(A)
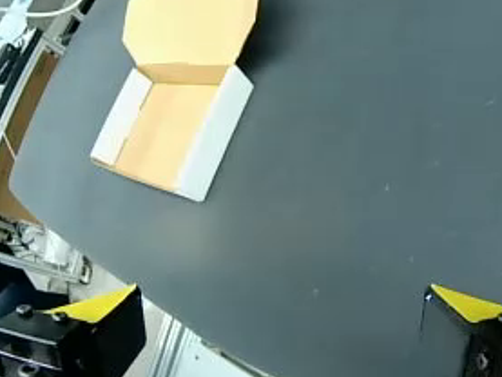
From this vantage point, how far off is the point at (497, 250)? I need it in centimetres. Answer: Approximately 22.2 cm
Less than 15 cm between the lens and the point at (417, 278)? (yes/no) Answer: No
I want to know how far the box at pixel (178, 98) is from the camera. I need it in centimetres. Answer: Approximately 47.9 cm
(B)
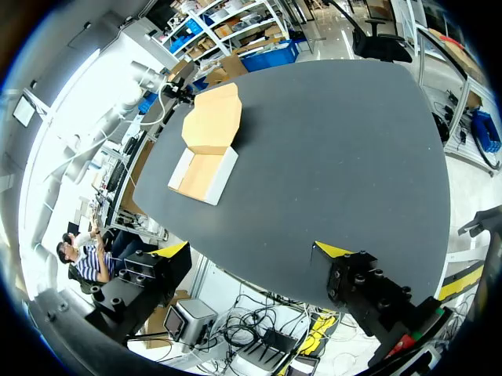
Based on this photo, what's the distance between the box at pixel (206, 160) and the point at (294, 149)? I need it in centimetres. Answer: Approximately 26.6 cm
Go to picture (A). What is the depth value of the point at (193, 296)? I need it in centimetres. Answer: Approximately 36.0 cm
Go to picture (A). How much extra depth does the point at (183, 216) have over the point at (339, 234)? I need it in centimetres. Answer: Approximately 10.5 cm
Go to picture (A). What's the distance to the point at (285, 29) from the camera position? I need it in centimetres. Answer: Approximately 41.4 cm
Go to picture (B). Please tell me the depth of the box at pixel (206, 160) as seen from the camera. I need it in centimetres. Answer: Approximately 47.4 cm
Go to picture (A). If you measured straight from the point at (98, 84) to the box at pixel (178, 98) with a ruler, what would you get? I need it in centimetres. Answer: Approximately 26.0 cm
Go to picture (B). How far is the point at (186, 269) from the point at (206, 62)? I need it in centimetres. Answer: Approximately 382.8 cm
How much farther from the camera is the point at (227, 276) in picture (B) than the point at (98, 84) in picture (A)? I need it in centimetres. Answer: 38.0 cm
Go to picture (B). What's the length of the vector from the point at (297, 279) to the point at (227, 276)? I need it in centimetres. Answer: Approximately 94.4 cm
